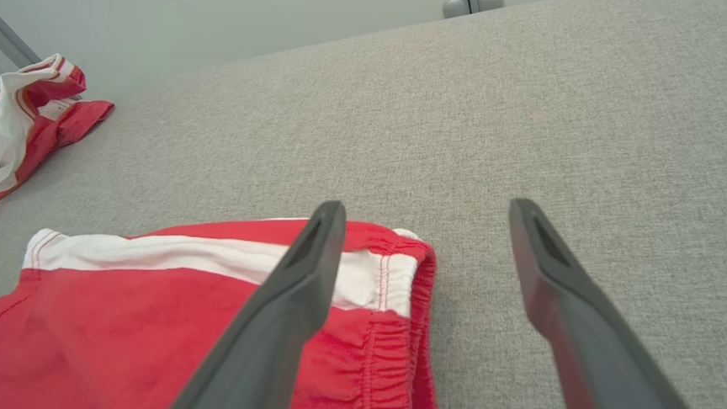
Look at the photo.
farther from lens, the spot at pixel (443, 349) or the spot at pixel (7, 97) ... the spot at pixel (7, 97)
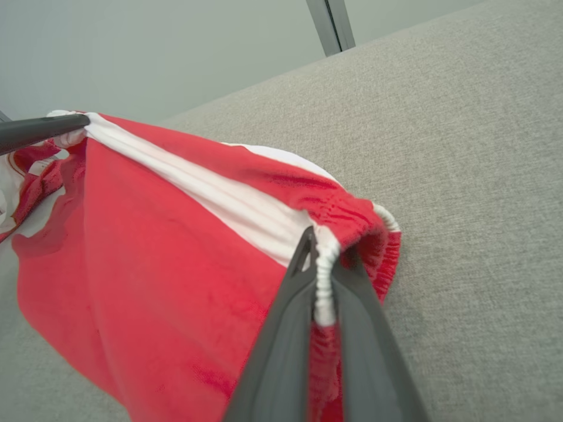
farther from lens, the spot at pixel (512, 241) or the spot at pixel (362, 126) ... the spot at pixel (362, 126)
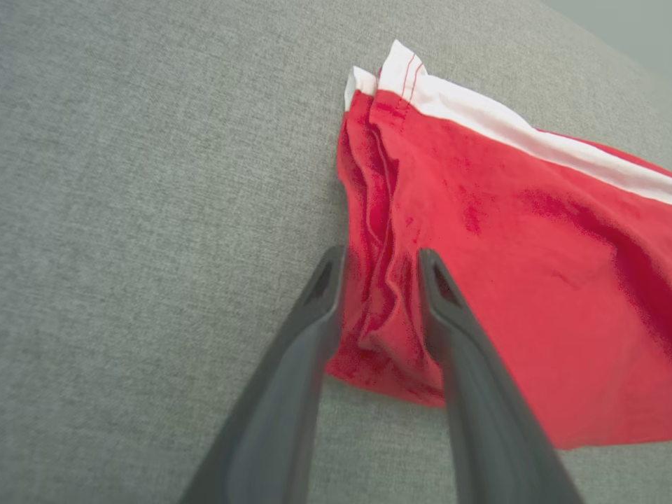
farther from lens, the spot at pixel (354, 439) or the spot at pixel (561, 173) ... the spot at pixel (561, 173)
